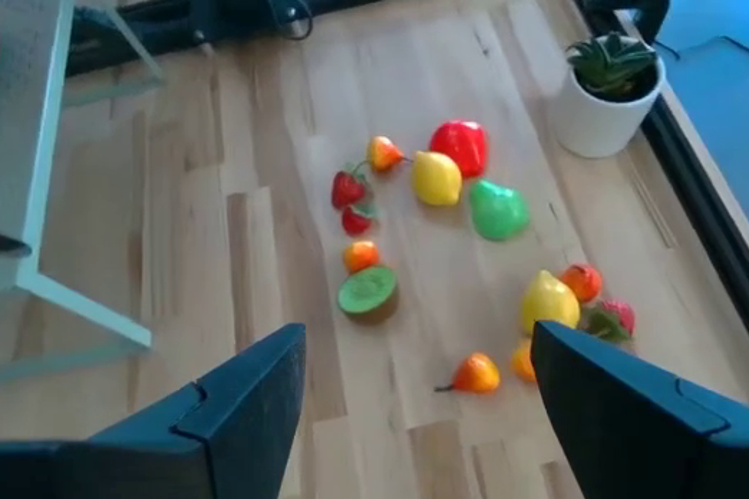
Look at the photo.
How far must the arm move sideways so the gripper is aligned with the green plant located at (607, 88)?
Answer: right: 17.1 centimeters
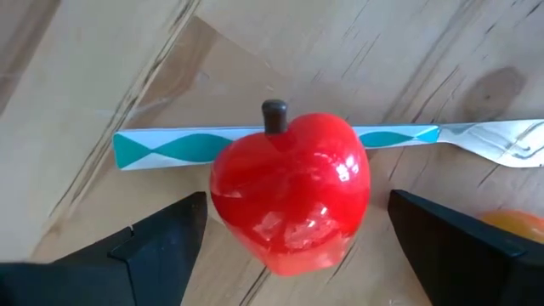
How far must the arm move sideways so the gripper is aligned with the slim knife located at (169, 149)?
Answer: left: 4.9 centimeters
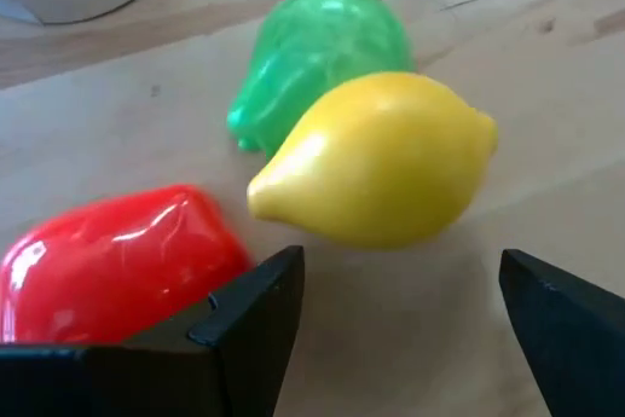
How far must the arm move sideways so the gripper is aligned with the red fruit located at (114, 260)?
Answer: left: 6.8 centimeters
